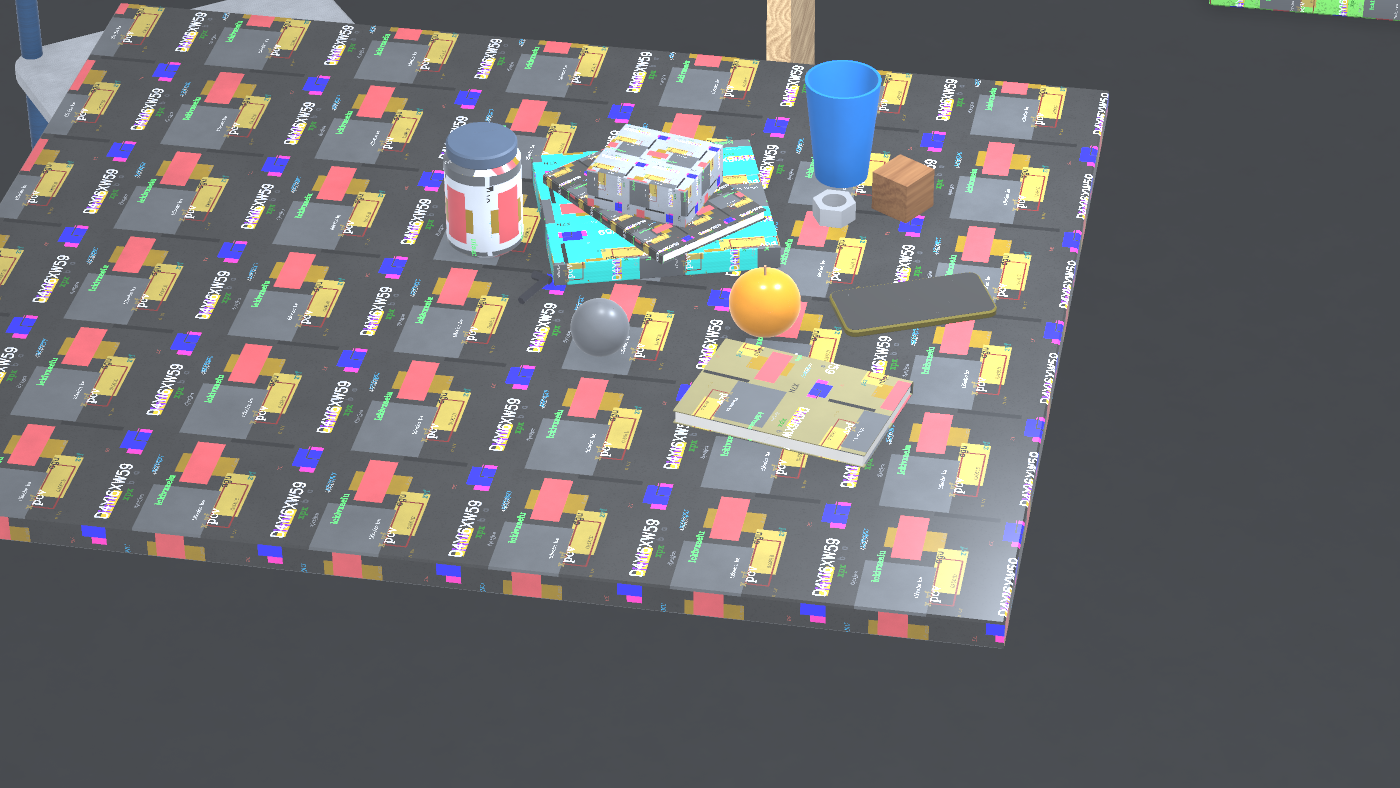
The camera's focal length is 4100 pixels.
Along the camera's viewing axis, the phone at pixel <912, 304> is 4.0 m out.
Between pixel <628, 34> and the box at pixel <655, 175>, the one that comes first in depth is the box at pixel <655, 175>.
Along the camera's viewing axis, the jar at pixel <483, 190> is 4.0 m out.
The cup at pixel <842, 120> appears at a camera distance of 4.1 m.
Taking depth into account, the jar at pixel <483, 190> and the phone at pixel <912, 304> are 0.4 m apart.
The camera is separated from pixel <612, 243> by 4.1 m.
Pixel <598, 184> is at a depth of 4.1 m.
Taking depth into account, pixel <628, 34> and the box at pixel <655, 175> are 2.3 m apart.
